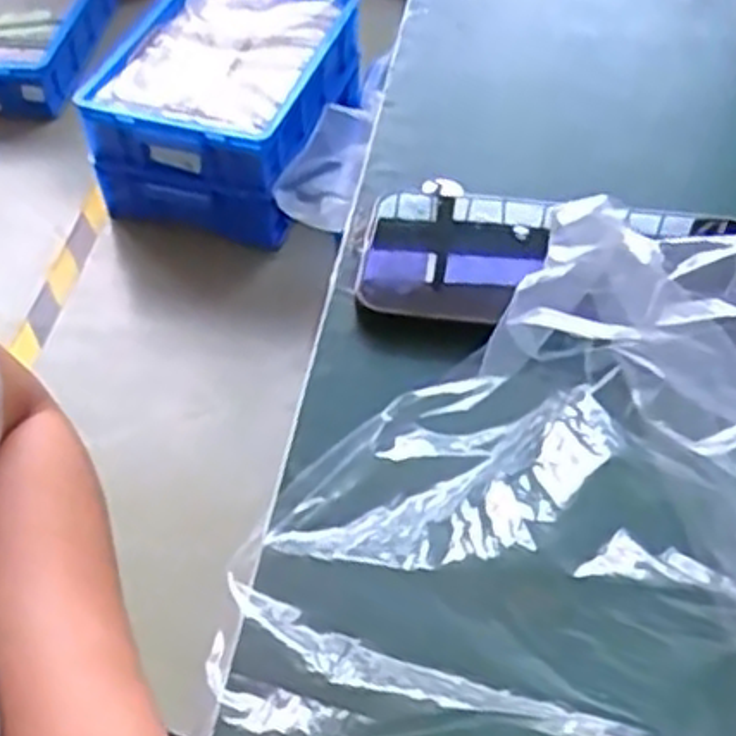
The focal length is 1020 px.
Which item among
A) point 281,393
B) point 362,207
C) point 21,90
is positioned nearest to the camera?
point 362,207

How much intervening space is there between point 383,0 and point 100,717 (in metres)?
1.962

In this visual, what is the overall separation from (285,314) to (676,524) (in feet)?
4.080

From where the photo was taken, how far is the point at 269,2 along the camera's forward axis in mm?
1652

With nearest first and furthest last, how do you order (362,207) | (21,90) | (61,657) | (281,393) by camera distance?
(61,657) → (362,207) → (281,393) → (21,90)

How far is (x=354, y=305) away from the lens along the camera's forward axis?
41.7cm

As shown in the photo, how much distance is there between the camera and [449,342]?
400 millimetres

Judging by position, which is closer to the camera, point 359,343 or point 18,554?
point 18,554

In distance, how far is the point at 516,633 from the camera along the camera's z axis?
28.8cm

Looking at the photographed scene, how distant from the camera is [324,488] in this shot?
1.147 feet

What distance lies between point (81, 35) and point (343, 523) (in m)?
1.834

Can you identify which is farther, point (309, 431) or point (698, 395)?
point (309, 431)

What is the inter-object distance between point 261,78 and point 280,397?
52.4 cm

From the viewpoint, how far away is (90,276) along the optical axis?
157.4 centimetres

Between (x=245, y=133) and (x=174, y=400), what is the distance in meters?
0.386

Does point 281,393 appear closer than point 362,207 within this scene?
No

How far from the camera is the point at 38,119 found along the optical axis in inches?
72.63

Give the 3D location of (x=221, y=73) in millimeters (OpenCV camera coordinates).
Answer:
(-227, -455, 1570)

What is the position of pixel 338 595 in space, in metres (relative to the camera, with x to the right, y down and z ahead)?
(-0.009, 0.071, 0.317)

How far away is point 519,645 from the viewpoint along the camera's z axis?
0.946ft

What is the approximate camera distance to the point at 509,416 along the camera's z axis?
35.2 centimetres

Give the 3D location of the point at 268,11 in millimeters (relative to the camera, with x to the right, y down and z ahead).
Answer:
(-161, -574, 1638)

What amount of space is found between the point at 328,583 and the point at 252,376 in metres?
1.096
